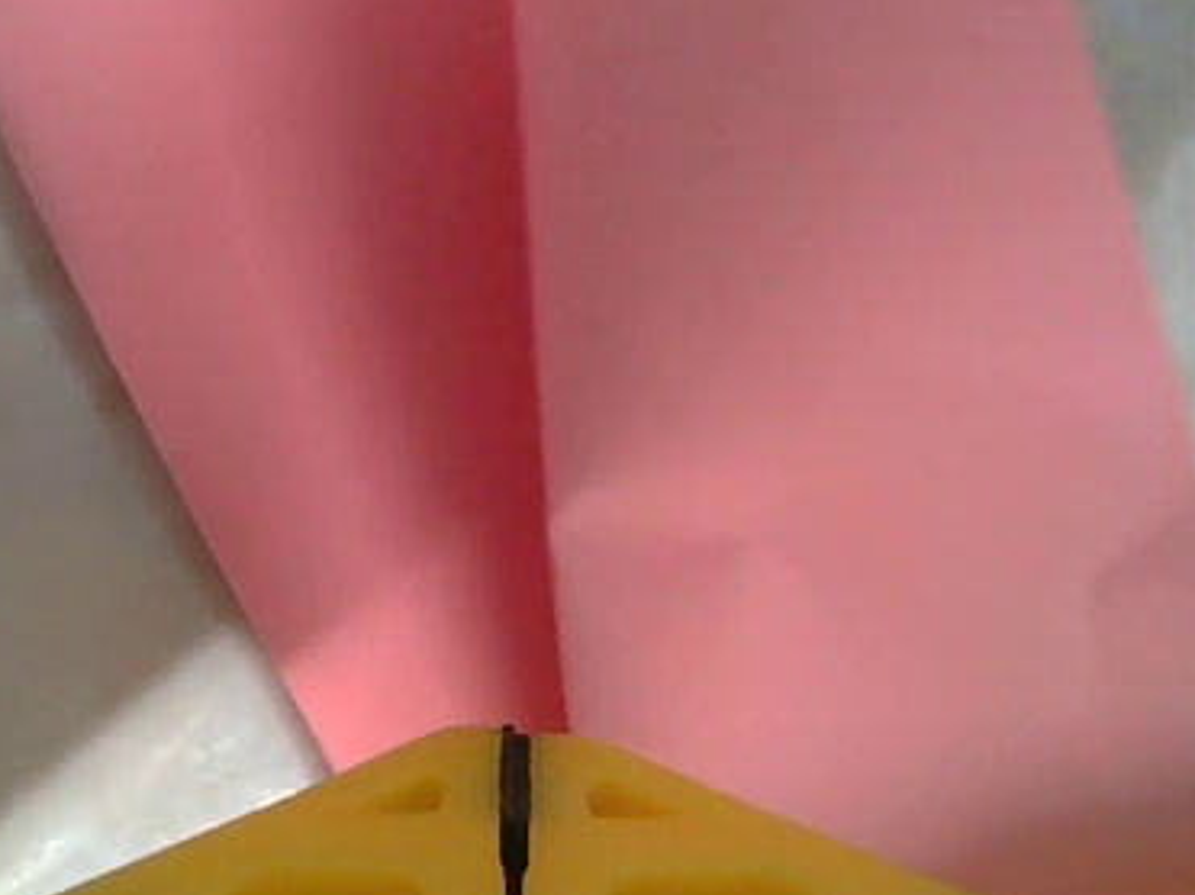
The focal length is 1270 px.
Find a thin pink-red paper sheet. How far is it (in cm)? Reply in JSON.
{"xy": [597, 243], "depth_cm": 10.4}
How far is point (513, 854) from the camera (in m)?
0.074
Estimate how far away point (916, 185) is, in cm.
9.9
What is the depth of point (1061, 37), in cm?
9.9
